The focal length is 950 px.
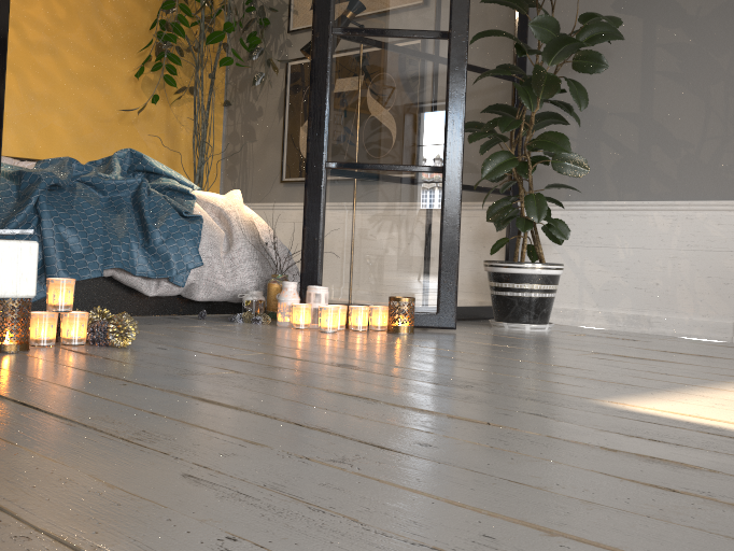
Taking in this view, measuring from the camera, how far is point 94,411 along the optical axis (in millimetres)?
1798

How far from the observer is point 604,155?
4.47 meters

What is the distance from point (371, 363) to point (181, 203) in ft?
5.73

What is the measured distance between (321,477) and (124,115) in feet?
17.2

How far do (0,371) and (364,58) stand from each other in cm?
214

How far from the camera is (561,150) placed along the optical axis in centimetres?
377

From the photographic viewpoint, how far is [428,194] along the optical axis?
12.7ft

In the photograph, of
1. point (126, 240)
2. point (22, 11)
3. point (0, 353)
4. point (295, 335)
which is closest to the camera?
point (0, 353)

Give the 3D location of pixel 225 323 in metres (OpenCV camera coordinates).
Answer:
(-0.56, 0.19, 3.83)

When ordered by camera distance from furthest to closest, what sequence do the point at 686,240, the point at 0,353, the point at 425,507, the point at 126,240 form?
1. the point at 686,240
2. the point at 126,240
3. the point at 0,353
4. the point at 425,507

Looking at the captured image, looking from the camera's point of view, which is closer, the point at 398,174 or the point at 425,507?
the point at 425,507

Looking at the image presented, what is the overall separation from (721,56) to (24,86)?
400 cm

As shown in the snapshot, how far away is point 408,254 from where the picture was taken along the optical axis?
3884mm

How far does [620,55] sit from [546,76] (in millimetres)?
846

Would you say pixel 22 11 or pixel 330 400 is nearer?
pixel 330 400

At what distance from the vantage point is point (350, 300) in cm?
390

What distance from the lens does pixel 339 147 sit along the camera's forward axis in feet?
12.7

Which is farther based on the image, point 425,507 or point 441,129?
point 441,129

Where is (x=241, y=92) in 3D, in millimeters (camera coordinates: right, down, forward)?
(-876, -1283, 6617)

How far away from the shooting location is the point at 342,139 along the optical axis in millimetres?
3883

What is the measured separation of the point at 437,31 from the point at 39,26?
10.0 feet

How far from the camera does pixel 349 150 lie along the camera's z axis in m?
3.88

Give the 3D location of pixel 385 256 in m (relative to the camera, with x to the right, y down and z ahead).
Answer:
(0.08, -0.08, 3.89)
